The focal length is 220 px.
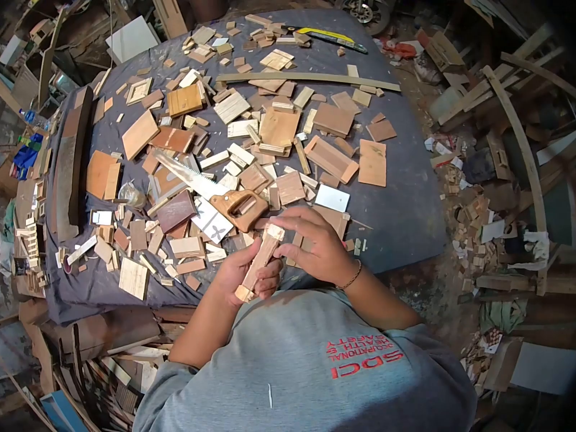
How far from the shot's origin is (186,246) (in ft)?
1.89

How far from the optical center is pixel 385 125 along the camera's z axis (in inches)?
25.57

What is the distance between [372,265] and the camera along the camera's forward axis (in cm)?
60.6

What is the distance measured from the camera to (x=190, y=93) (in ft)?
2.05

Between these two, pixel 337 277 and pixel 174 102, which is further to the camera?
pixel 174 102

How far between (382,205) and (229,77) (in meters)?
0.65

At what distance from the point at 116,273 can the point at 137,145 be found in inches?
17.92

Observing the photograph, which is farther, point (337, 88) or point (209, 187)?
point (337, 88)

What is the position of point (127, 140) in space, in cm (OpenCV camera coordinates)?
(-57.7, -28.2, 61.4)

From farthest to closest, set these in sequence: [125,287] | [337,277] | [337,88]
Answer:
[337,88]
[125,287]
[337,277]

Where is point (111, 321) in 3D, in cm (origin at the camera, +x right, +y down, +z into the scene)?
(-103.6, 62.8, 89.0)

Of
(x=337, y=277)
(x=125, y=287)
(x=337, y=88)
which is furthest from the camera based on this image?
(x=337, y=88)

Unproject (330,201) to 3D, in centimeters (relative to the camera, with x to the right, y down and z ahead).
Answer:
(11.8, -4.1, 61.6)

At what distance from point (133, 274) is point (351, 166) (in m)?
0.76

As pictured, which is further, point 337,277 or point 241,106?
point 241,106

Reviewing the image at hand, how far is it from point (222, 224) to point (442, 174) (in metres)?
1.64

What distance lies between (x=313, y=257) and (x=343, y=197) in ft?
1.14

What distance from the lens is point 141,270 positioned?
1.866 ft

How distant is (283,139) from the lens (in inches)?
24.15

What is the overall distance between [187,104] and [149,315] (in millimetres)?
1170

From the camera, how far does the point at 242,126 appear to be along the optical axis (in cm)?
63.4

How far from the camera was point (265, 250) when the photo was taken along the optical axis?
0.32m

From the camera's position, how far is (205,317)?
32.4cm
